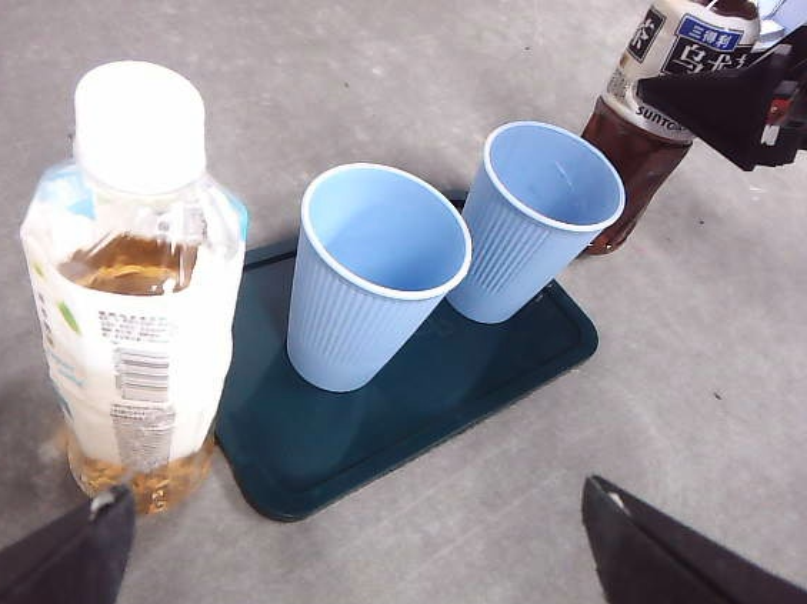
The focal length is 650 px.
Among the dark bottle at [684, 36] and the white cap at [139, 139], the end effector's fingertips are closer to the white cap.
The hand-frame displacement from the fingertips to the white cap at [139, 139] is 2.1 in left, 2.4 in up and 2.3 in forward.
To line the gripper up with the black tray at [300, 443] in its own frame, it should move 1.3 in left and 4.0 in down.
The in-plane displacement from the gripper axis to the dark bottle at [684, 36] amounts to 6.9 in right and 4.1 in up.
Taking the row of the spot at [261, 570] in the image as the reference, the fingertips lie above it.
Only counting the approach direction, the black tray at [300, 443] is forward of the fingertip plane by 8.0 in.
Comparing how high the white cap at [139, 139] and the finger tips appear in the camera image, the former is higher.
